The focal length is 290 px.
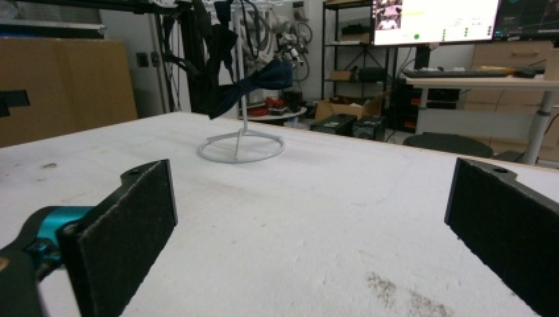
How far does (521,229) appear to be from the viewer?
67 mm

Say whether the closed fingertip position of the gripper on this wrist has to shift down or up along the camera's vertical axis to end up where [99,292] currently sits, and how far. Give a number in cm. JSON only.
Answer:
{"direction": "down", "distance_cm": 2.0}

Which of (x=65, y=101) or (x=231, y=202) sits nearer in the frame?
(x=231, y=202)

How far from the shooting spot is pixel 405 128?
285.5cm

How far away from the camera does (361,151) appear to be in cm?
42.7

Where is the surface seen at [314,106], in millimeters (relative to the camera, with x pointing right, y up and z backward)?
(414, 607, -3381)

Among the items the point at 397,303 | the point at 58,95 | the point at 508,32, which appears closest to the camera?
the point at 397,303

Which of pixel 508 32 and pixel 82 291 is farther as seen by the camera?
pixel 508 32

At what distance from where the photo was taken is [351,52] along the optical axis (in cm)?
314.2

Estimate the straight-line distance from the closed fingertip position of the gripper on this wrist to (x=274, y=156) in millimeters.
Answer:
307

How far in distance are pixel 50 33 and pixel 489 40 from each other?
243.2 centimetres

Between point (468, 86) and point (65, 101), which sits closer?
point (468, 86)

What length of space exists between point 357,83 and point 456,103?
51.51 inches

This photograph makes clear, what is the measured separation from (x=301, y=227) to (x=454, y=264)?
0.115 meters

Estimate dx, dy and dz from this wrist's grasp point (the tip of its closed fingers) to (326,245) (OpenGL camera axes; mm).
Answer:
(28, -62, -113)

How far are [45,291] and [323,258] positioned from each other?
190 mm

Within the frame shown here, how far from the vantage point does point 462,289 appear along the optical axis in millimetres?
179

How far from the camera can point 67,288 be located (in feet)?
0.626

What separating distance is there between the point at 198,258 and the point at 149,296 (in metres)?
0.041

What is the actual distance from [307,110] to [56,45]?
245.8 cm

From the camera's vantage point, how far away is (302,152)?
0.432 m

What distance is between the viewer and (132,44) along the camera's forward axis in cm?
207.2

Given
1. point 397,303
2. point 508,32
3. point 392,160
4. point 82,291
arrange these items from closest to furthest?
1. point 82,291
2. point 397,303
3. point 392,160
4. point 508,32

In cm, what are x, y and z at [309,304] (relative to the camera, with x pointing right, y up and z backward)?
(1.8, -8.8, -17.3)

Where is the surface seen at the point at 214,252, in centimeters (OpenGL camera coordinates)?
(-5.0, -7.3, -22.0)

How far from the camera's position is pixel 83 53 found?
5.391ft

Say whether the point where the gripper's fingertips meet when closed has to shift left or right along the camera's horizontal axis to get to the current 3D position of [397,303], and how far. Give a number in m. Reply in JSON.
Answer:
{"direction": "right", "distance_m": 0.062}
